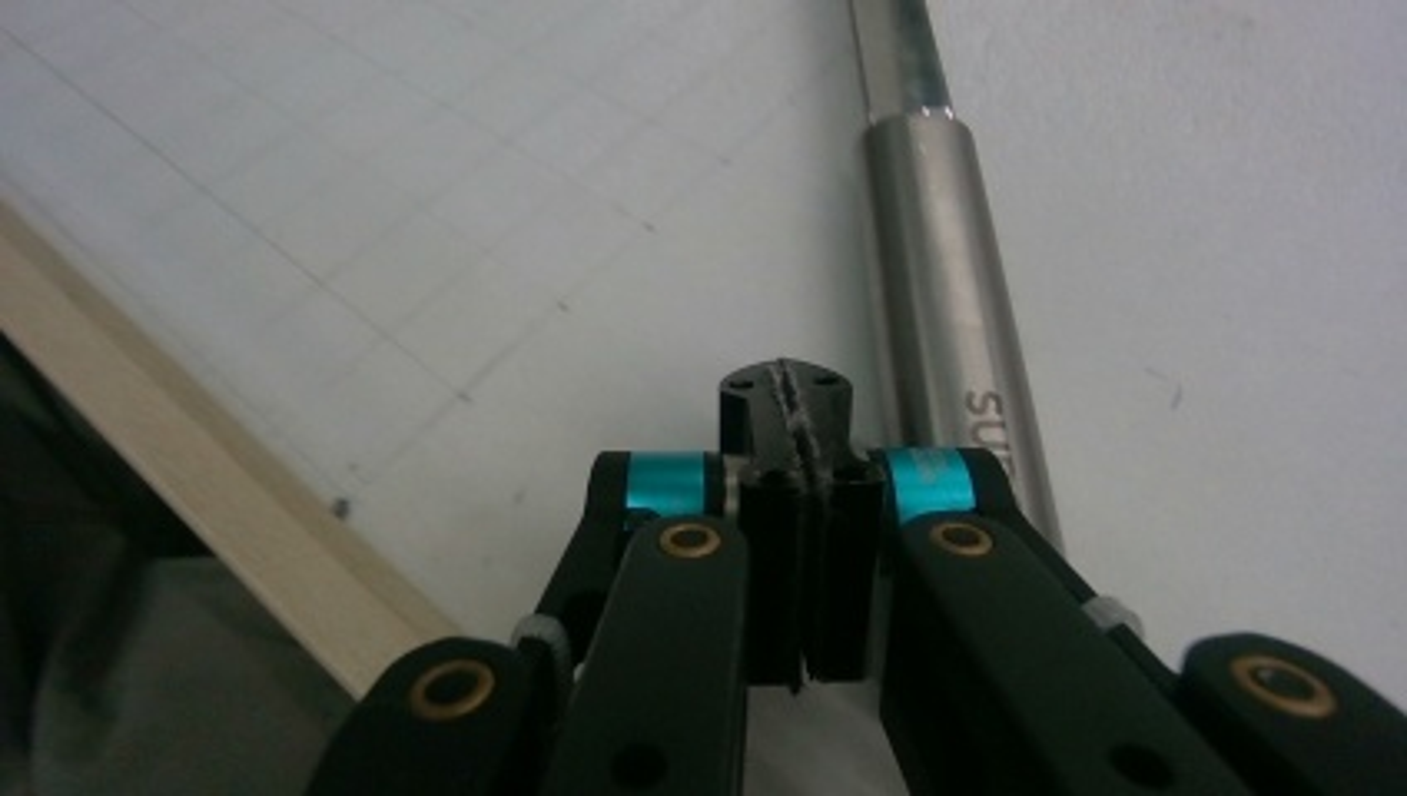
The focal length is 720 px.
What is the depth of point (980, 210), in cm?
12.7
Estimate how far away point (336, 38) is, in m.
0.169
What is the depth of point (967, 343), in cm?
11.2
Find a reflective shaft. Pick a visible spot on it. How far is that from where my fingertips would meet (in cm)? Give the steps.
Where the fingertips would meet: at (759, 439), depth ≈ 11.2 cm
Reflective shaft: at (950, 349), depth ≈ 11.2 cm
Ahead = object depth - fingertip depth = 11.2 - 11.2 = 0.0 cm
Right of the fingertips ≈ 3.0 cm
Down from the fingertips ≈ -1.4 cm
Total distance = √(ahead² + right² + down²) = √(0.0² + 3.0² + (-1.4)²) = 3.3 cm
